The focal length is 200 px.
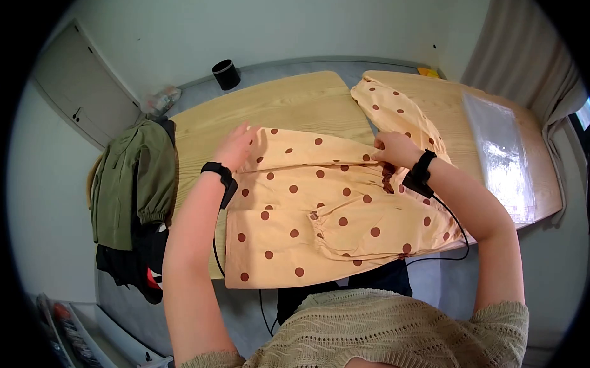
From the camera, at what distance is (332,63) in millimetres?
1675

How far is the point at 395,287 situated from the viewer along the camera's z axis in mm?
434

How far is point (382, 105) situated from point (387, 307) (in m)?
0.470

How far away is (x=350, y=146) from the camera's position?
1.429 ft

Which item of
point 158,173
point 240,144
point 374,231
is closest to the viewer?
point 374,231

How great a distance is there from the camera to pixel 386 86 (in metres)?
0.483

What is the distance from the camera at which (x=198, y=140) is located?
0.556 meters

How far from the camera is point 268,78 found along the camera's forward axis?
71.19 inches

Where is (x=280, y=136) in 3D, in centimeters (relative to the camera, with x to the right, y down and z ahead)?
(-3.6, -11.6, 47.1)

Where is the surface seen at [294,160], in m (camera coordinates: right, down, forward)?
(-0.002, -0.052, 0.437)

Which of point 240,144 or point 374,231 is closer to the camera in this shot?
point 374,231

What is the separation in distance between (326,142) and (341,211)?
0.555ft

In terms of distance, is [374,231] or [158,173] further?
[158,173]

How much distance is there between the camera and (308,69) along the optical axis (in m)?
1.810

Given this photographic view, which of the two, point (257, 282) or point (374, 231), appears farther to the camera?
point (257, 282)

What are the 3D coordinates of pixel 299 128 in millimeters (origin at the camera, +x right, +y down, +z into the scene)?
(10, -144, 491)

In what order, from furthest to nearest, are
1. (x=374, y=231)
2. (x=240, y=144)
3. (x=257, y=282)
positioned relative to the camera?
(x=240, y=144) > (x=257, y=282) > (x=374, y=231)

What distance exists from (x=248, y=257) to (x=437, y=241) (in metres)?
0.394

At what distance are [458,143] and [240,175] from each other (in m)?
0.601

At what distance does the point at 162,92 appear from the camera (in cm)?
161.2

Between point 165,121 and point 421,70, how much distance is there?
88.85 inches

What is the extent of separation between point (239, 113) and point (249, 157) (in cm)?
18.2

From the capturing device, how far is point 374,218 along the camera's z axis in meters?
0.339
